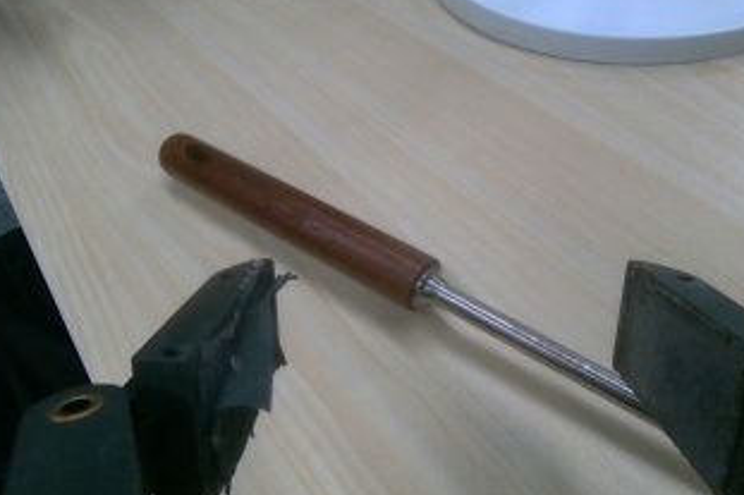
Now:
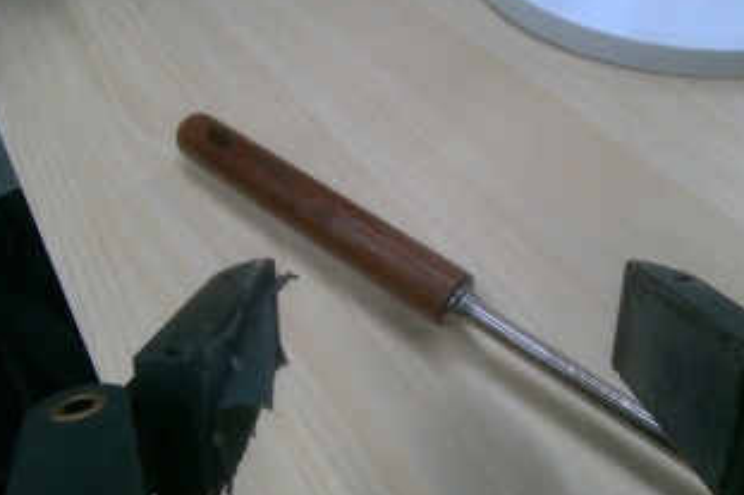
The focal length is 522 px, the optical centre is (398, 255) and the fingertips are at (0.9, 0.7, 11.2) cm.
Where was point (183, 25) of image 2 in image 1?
[164, 56]
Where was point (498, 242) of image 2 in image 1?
[465, 231]
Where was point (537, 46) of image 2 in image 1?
[496, 48]
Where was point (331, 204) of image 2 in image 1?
[303, 205]
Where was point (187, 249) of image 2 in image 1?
[174, 261]
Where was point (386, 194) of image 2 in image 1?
[359, 195]
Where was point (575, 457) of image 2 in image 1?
[557, 433]
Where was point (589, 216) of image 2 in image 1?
[553, 201]
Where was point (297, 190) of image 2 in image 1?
[272, 195]
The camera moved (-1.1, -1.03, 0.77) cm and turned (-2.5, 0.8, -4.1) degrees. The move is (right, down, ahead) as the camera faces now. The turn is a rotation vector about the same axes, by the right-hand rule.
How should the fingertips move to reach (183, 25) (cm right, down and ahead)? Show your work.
Match in image 1: (164, 56)
Lens distortion: small
Corrected for the turn = (164, 56) rotated by (2.5, -0.8, 4.1) degrees = (167, 11)
Shift in x = 167 - 183 = -16 px
Pixels from centre = 167 - 398 = -231 px
Depth = (focal length * move right - pixels from centre * move ahead) / shift = (522 * (-1.1) - (-231) * 0.77) / (-16) = (-574.2 - (-177.87)) / (-16) = -396.33 / (-16) = 24.8 cm
Right of the camera: about -10.3 cm
Down from the camera: about -11.1 cm
From the fingertips = (right, down, depth) - fingertips = (-10.3, -11.1, 24.8) - (0.9, 0.7, 11.2) = (-11.2, -11.8, 13.6) cm
If I closed now, would that point be between the fingertips? no
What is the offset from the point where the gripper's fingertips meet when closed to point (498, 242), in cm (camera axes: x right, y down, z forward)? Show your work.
Match in image 1: (465, 231)
Lens distortion: small
Corrected for the turn = (465, 231) rotated by (2.5, -0.8, 4.1) degrees = (460, 213)
Shift in x = 460 - 498 = -38 px
Pixels from centre = 460 - 398 = 62 px
Depth = (focal length * move right - pixels from centre * move ahead) / shift = (522 * (-1.1) - 62 * 0.77) / (-38) = (-574.2 - 47.74) / (-38) = -621.94 / (-38) = 16.4 cm
Right of the camera = (x - centre x) * depth / focal length = (498 - 398) * 16.4 / 522 = 3.1 cm
Down from the camera = (y - centre y) * depth / focal length = (242 - 255) * 16.4 / 522 = -0.4 cm
From the fingertips = (right, down, depth) - fingertips = (3.1, -0.4, 16.4) - (0.9, 0.7, 11.2) = (2.2, -1.1, 5.2) cm
If I closed now, would that point be between the fingertips? no
